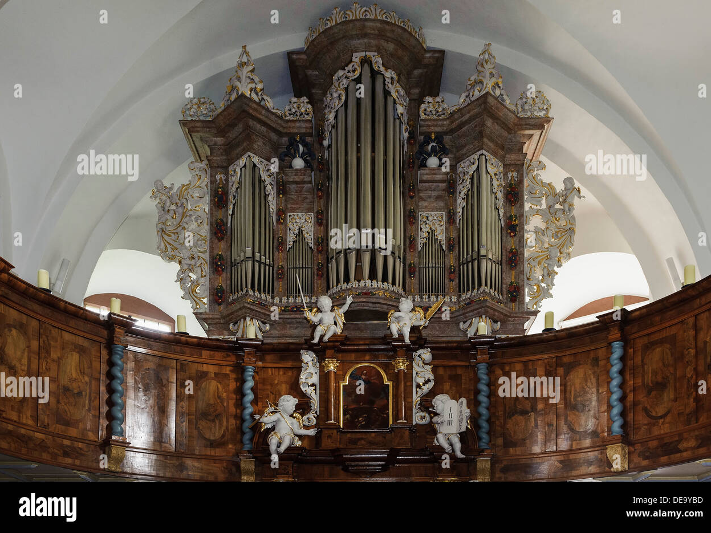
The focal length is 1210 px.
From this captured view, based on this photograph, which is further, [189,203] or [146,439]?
[189,203]

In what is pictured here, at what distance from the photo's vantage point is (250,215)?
18898 mm

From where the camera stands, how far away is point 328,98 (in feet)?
64.4

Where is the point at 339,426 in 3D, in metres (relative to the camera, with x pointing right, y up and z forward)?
(-0.22, -2.20, 16.66)

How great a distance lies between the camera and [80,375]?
15.5 metres

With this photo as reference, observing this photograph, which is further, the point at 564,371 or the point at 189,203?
the point at 189,203

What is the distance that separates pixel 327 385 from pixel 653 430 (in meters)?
4.52

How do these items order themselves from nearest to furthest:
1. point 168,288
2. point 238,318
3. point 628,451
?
point 628,451 < point 238,318 < point 168,288

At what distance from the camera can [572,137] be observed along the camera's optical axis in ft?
69.1

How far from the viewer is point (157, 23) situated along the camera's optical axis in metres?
18.7

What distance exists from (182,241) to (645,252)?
7904 mm

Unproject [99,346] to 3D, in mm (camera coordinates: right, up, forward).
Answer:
(-3360, -1048, 15875)

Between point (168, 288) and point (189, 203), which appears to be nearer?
point (189, 203)

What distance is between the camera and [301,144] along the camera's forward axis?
1969 cm

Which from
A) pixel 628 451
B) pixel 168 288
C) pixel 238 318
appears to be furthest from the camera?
pixel 168 288

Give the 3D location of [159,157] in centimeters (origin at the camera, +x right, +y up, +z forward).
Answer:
(-344, 193, 2127)

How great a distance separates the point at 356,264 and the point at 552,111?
5.14 meters

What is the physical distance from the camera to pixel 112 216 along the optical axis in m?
21.0

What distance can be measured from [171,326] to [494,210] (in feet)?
33.8

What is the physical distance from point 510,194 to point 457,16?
3.23m

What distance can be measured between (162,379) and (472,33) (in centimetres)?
804

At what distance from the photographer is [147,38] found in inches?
738

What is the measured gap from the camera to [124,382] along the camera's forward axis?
52.7ft
